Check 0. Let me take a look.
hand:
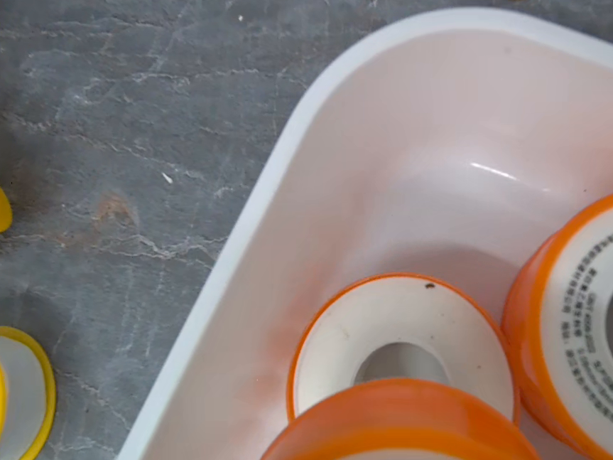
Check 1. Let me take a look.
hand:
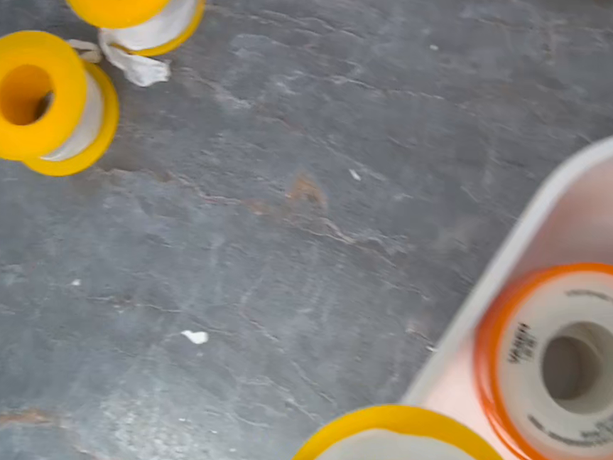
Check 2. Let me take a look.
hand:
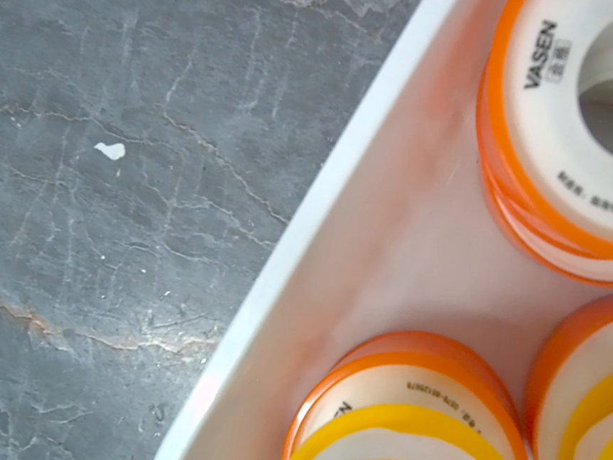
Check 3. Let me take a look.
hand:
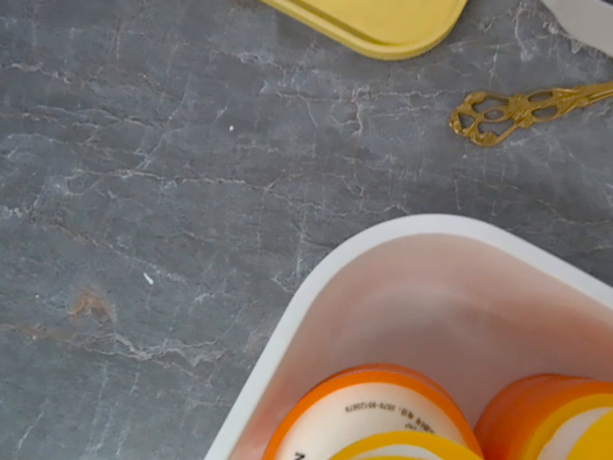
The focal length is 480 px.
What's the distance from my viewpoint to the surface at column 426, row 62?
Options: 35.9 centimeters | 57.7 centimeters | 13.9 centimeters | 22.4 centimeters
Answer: 22.4 centimeters
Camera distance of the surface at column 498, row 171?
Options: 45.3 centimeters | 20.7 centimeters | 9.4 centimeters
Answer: 20.7 centimeters
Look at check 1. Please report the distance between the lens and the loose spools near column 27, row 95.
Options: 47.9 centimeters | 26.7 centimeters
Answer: 26.7 centimeters
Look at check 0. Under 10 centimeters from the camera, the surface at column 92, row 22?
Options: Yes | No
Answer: No
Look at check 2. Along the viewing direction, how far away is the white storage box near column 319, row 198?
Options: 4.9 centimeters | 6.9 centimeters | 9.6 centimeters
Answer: 9.6 centimeters
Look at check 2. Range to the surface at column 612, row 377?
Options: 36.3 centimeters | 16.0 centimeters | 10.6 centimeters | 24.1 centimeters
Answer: 10.6 centimeters
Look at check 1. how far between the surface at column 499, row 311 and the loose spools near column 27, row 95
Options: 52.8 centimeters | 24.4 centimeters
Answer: 24.4 centimeters
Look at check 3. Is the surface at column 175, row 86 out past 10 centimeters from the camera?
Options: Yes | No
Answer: Yes
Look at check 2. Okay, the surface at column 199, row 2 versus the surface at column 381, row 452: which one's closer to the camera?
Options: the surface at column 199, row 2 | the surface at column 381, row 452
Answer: the surface at column 381, row 452
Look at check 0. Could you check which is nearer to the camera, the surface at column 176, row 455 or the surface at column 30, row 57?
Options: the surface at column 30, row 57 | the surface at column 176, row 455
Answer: the surface at column 176, row 455
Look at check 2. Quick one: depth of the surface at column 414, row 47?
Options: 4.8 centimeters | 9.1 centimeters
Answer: 9.1 centimeters
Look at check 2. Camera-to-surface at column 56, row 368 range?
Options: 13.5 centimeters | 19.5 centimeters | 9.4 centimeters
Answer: 19.5 centimeters
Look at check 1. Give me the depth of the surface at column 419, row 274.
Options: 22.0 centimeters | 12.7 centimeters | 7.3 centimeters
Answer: 22.0 centimeters
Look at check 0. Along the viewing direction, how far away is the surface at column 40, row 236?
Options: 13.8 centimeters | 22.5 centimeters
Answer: 22.5 centimeters
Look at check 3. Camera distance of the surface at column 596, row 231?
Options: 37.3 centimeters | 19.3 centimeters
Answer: 19.3 centimeters
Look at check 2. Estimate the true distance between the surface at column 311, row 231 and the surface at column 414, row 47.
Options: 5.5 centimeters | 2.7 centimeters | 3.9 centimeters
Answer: 3.9 centimeters
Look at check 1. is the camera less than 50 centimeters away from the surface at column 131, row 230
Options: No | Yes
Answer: Yes
